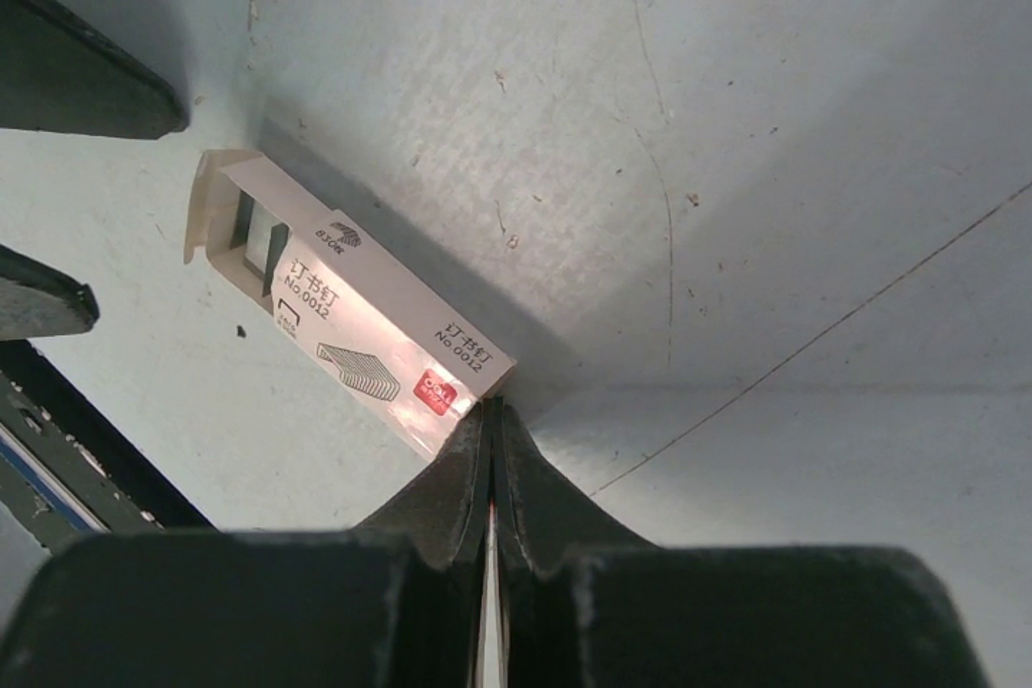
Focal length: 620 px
Would you mind estimating how wide the small cardboard staple box is? Tell me briefly.
0.029 meters
From the camera, how far is the small cardboard staple box? Answer in a sentence.
That's 0.131 meters.
Give an estimate of the overall length of the small cardboard staple box. Tell me briefly.
0.080 meters end to end.
